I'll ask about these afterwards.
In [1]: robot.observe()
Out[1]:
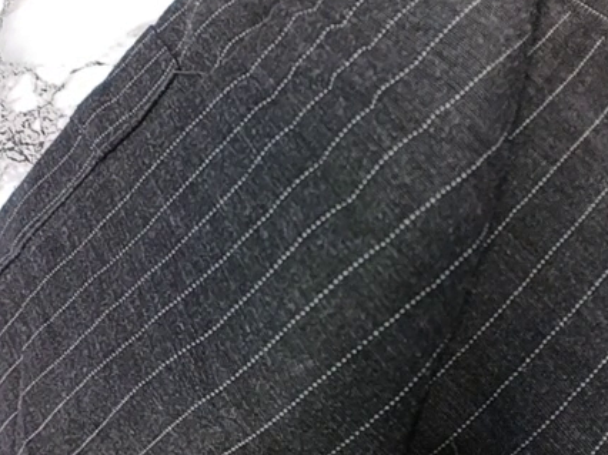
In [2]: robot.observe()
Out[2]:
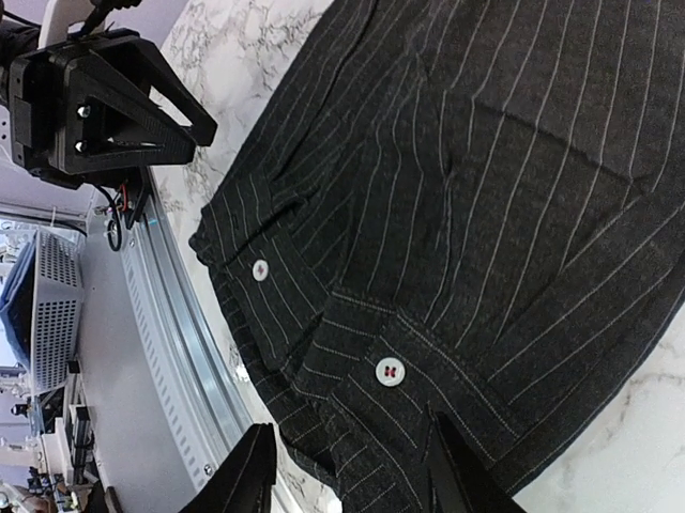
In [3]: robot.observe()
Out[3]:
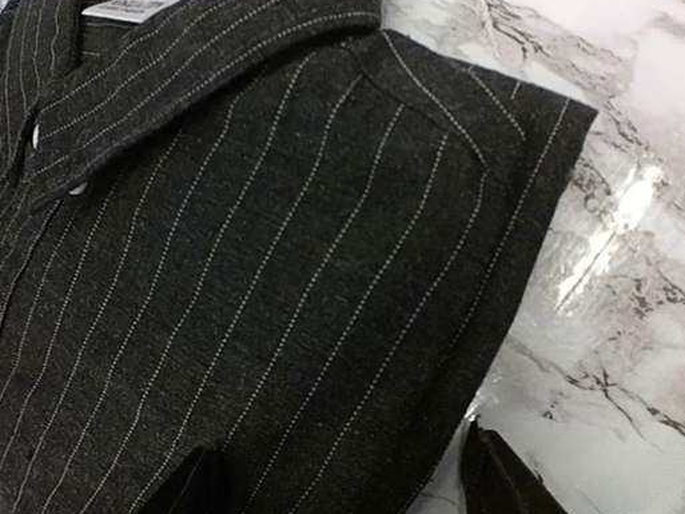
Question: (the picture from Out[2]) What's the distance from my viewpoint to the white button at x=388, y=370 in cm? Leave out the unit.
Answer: 14

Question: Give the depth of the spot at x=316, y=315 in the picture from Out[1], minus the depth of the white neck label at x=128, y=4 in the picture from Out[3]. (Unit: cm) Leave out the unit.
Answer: -3

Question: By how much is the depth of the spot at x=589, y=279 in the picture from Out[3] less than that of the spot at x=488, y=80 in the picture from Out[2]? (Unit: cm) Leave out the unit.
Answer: 2

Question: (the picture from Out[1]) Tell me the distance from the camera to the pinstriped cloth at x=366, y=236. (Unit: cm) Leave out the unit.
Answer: 10

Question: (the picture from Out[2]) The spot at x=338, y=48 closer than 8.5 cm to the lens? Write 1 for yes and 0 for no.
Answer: 0

